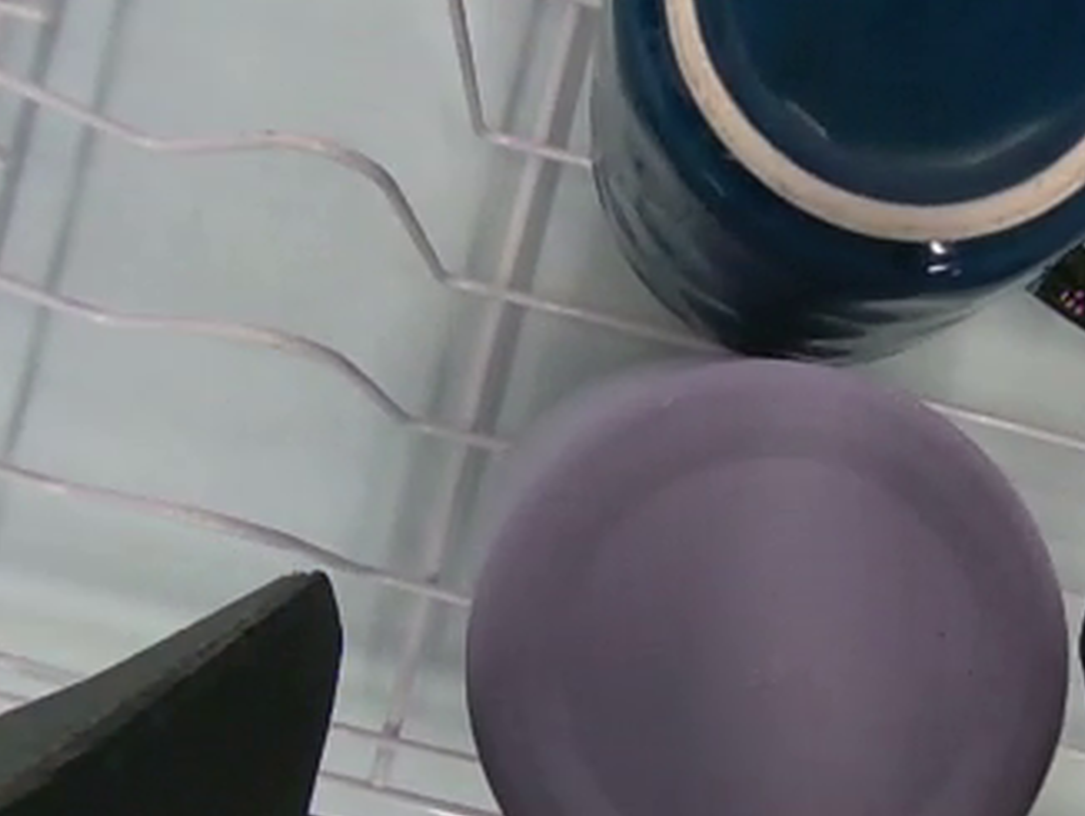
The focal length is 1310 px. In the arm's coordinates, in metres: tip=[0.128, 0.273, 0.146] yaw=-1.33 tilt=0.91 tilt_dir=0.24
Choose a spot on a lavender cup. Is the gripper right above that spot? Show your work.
Lavender cup: at (767, 624)
Where the gripper would land: (710, 612)
Offset right in the picture ≈ 0.005 m
Offset up in the picture ≈ 0.001 m
Picture right, in the arm's axes = (cos(yaw), sin(yaw)) = (cos(-1.33), sin(-1.33)) = (0.238, -0.971)
Picture up, in the arm's axes = (-sin(yaw), cos(yaw)) = (0.971, 0.238)
Move = offset right × picture right + offset up × picture up = 0.005 × (0.238, -0.971) + 0.001 × (0.971, 0.238) = (0.002, -0.005) m
New position = tip + move = (0.128, 0.273) + (0.002, -0.005) = (0.130, 0.268) m
Length of the move = √(0.002² + (-0.005)²) = 0.005 m
Lined up (within 0.02 m)? 0.005 < 0.02, so yes
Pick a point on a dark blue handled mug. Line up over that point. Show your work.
Dark blue handled mug: at (900, 21)
Where the gripper would land: (710, 612)
Offset right in the picture ≈ 0.026 m
Offset up in the picture ≈ 0.077 m
Picture right, in the arm's axes = (cos(yaw), sin(yaw)) = (cos(-1.33), sin(-1.33)) = (0.238, -0.971)
Picture up, in the arm's axes = (-sin(yaw), cos(yaw)) = (0.971, 0.238)
Move = offset right × picture right + offset up × picture up = 0.026 × (0.238, -0.971) + 0.077 × (0.971, 0.238) = (0.081, -0.007) m
New position = tip + move = (0.128, 0.273) + (0.081, -0.007) = (0.209, 0.266) m
Length of the move = √(0.081² + (-0.007)²) = 0.081 m
Lined up already (within 0.02 m)? 0.081 ≥ 0.02, so no
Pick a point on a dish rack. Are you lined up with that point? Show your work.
Dish rack: at (124, 248)
Where the gripper would land: (710, 612)
Offset right in the picture ≈ -0.125 m
Offset up in the picture ≈ 0.066 m
Picture right, in the arm's axes = (cos(yaw), sin(yaw)) = (cos(-1.33), sin(-1.33)) = (0.238, -0.971)
Picture up, in the arm's axes = (-sin(yaw), cos(yaw)) = (0.971, 0.238)
Move = offset right × picture right + offset up × picture up = -0.125 × (0.238, -0.971) + 0.066 × (0.971, 0.238) = (0.034, 0.137) m
New position = tip + move = (0.128, 0.273) + (0.034, 0.137) = (0.162, 0.410) m
Length of the move = √(0.034² + 0.137²) = 0.141 m
Lined up (within 0.02 m)? 0.141 ≥ 0.02, so no
